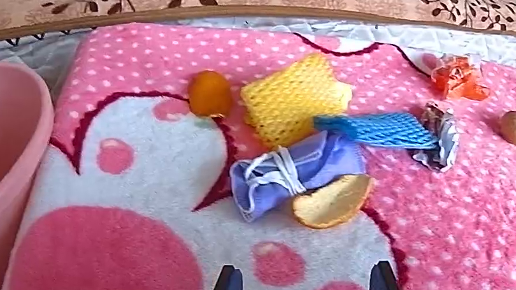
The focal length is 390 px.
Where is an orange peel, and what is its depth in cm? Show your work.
Pixel: (333, 203)
Edges: (326, 184), (344, 223)
Size in pixels = √((344 − 326)² + (223 − 184)²) = 43 px
Actual size ≈ 2.8 cm
Distance = focal length × actual size ÷ size in pixels = 390 × 2.8 ÷ 43 = 25.4 cm
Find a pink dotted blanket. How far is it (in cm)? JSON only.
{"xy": [464, 213], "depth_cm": 27.6}
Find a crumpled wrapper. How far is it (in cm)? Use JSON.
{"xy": [441, 136], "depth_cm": 30.0}
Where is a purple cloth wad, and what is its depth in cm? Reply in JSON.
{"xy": [298, 174], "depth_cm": 24.6}
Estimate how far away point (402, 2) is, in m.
0.624
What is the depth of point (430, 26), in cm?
68.4
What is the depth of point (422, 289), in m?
0.219
